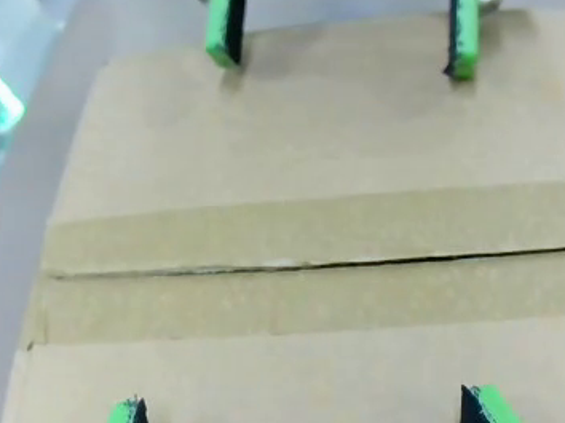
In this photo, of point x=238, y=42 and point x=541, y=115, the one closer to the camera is point x=541, y=115.
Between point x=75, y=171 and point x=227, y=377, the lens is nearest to point x=227, y=377.
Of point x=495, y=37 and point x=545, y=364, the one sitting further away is point x=495, y=37.
